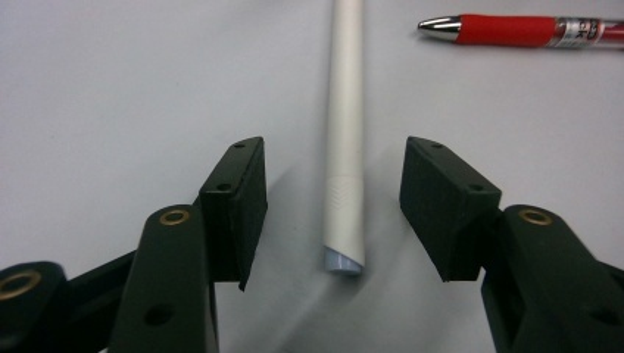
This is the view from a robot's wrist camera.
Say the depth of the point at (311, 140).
Maybe 11.9 cm.
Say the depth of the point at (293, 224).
Maybe 10.5 cm.
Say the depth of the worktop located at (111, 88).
Maybe 12.9 cm.
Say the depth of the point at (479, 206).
Maybe 6.7 cm.
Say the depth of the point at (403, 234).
Maybe 10.3 cm.
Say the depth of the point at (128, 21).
Maybe 14.6 cm.
